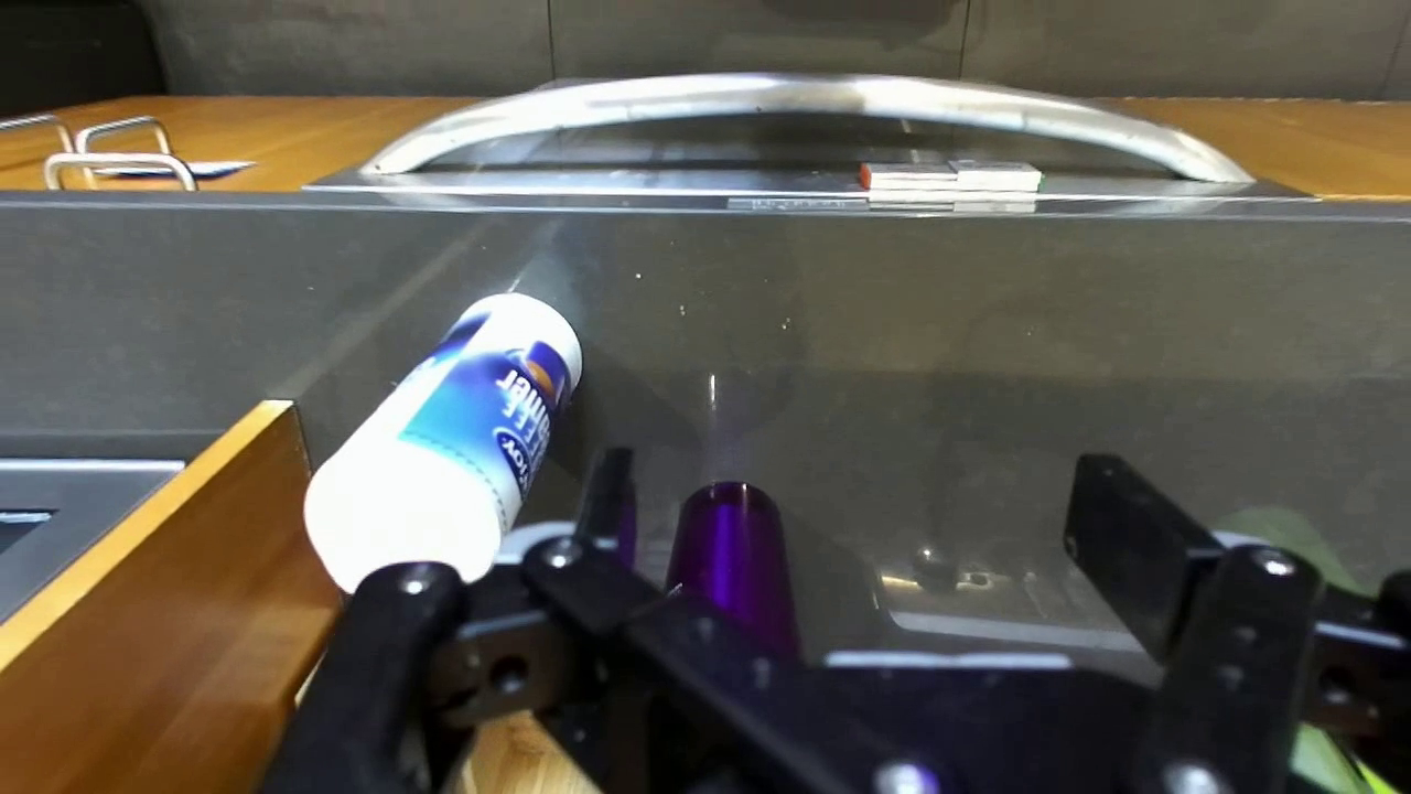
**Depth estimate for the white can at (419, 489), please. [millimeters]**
307 millimeters

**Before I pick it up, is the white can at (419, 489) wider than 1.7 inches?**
yes

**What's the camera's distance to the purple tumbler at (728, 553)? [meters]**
0.453 meters

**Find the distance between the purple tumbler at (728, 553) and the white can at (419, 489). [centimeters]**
19.7 centimeters

